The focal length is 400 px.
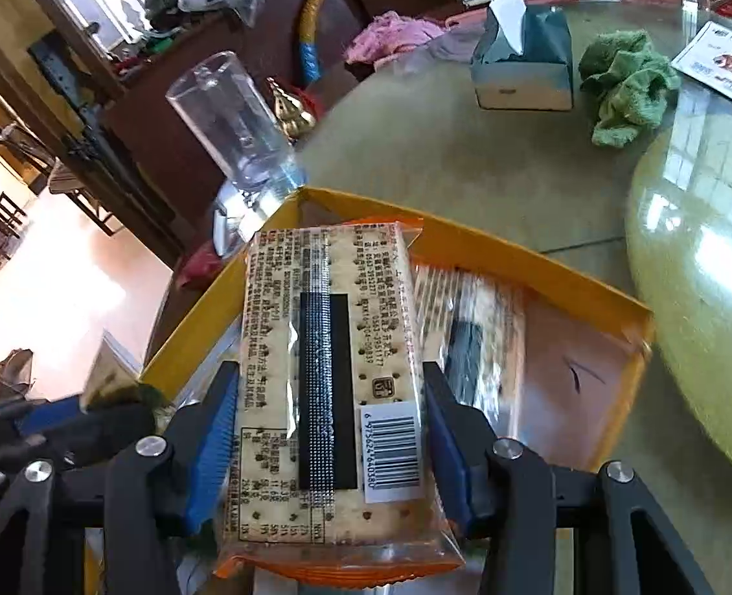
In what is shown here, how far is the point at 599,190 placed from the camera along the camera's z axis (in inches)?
9.50

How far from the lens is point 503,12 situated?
0.828 feet

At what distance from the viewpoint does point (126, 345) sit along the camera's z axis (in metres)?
1.524

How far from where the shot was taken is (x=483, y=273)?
0.200 metres

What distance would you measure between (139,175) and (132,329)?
0.806m

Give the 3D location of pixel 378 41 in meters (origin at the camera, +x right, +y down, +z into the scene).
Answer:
(0.025, -0.353, 0.474)

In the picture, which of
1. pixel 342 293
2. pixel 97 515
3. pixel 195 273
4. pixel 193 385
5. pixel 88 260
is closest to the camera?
pixel 97 515

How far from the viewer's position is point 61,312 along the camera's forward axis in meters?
1.887

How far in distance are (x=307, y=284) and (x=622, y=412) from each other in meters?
0.127

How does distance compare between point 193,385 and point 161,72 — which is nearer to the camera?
point 193,385

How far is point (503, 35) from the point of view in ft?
0.836

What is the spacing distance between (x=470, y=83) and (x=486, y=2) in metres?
0.275

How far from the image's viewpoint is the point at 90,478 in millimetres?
66

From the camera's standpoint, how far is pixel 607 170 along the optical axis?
0.808 ft

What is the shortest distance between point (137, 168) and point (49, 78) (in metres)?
0.417

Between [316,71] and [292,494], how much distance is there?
120.1 centimetres

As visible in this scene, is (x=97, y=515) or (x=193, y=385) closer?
(x=97, y=515)

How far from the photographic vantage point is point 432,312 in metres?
0.180

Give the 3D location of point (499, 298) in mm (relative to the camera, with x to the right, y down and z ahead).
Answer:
(64, 1, 184)

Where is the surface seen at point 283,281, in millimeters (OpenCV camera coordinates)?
(-27, -5, 130)

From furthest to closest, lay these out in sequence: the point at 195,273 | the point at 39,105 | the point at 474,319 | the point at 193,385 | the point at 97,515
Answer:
the point at 39,105 → the point at 195,273 → the point at 193,385 → the point at 474,319 → the point at 97,515

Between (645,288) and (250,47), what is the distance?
1.175 meters

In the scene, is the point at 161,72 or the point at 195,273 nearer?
the point at 195,273
